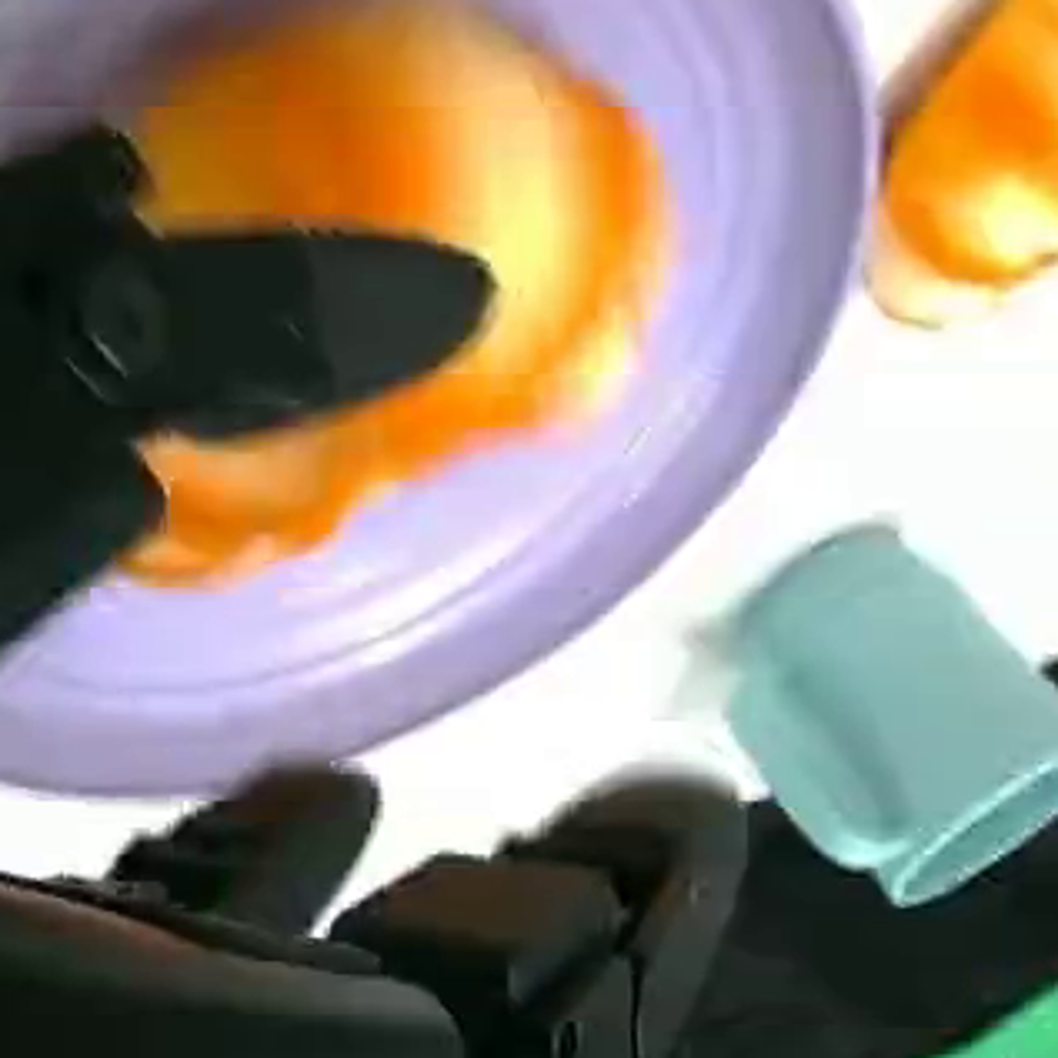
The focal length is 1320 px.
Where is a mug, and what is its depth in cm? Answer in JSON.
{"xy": [916, 745], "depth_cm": 35.9}
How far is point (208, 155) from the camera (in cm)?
16.4
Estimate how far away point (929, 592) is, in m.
0.385
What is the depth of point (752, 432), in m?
0.279
